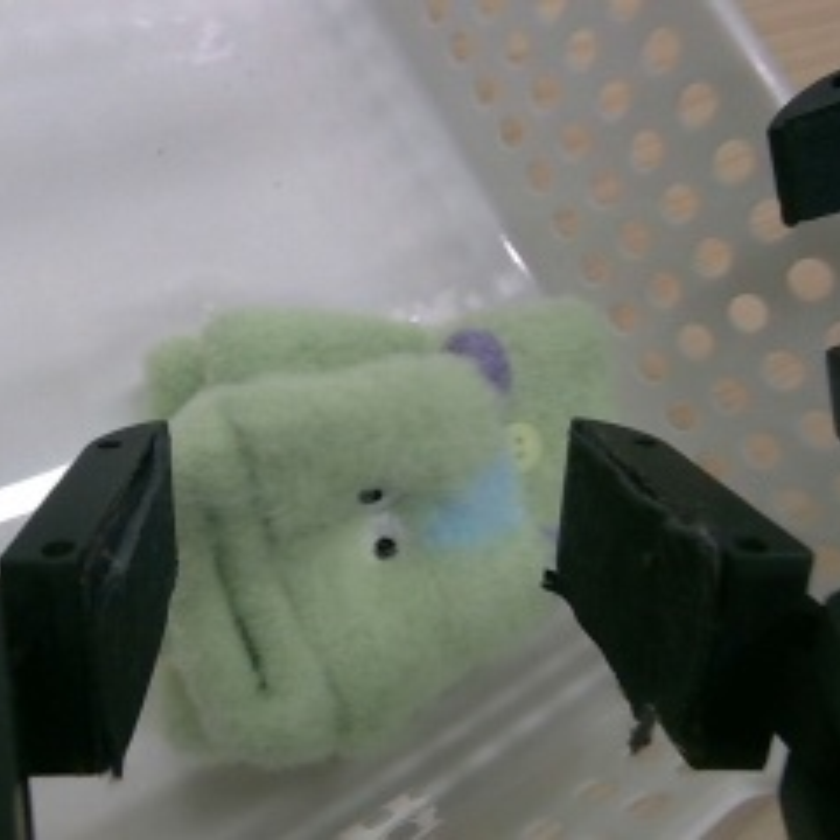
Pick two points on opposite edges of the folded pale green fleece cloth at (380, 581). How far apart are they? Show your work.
Physical size ≈ 8.3 cm
Edges: (374, 317), (384, 737)
Size in the image = √((384 - 374)² + (737 - 317)²) = 420 px
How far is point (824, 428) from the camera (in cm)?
17.0
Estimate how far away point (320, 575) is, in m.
0.130
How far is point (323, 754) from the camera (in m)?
0.130
